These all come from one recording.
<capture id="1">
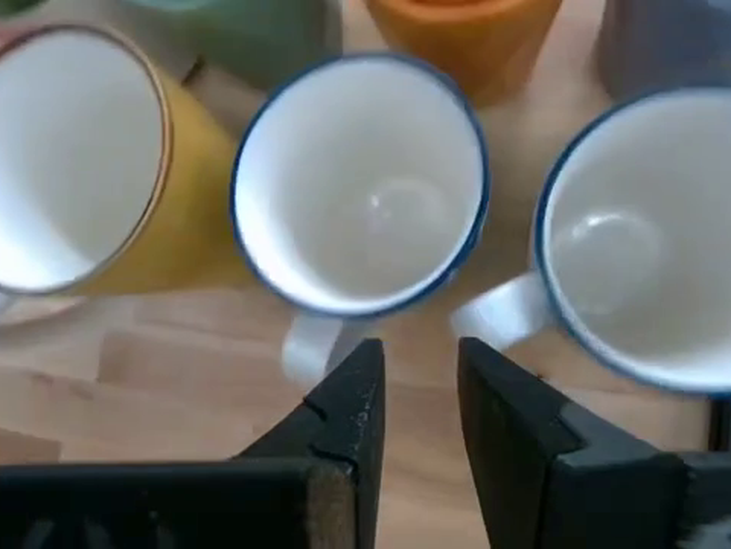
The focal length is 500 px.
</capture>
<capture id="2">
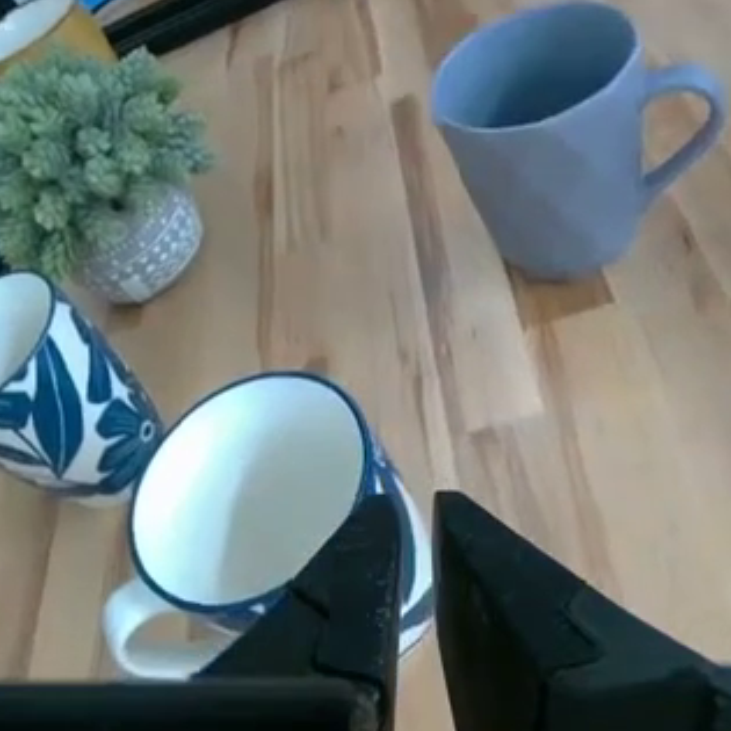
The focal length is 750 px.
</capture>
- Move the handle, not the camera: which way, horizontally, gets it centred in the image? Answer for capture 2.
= left
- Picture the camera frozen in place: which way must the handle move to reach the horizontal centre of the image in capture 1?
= left
